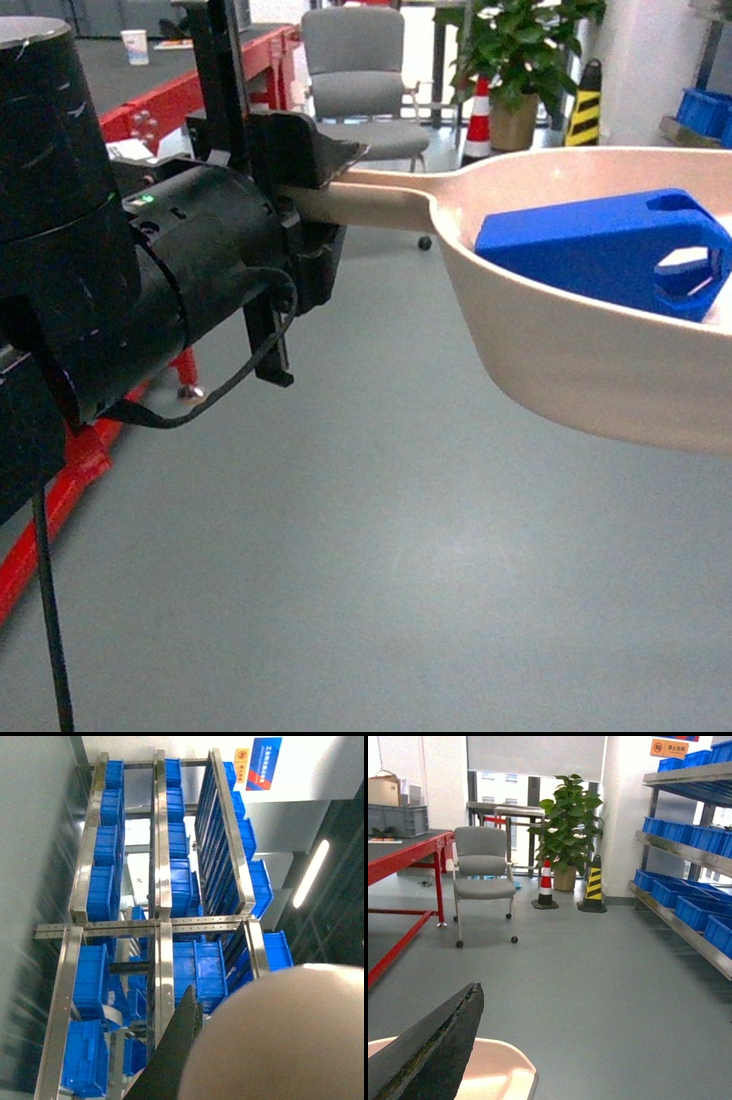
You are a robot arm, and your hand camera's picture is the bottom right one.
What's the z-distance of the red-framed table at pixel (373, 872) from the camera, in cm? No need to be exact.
162
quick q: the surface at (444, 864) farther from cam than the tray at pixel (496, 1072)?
yes
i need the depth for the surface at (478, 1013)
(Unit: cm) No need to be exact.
10
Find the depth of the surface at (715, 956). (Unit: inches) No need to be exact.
74
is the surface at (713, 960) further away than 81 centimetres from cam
yes
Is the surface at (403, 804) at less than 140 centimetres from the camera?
no
